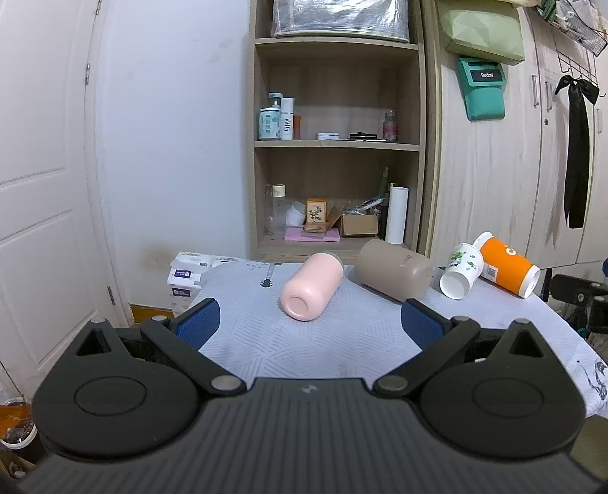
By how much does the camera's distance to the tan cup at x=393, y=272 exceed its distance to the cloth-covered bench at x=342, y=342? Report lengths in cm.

6.4

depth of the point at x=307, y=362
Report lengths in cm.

28.5

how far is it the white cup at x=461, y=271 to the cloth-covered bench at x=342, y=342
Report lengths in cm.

21.6

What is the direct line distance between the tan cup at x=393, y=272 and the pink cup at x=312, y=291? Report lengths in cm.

12.2

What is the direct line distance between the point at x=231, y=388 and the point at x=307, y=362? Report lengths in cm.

25.0

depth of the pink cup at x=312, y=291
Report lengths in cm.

34.4

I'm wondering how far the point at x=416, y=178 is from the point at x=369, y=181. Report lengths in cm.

27.8

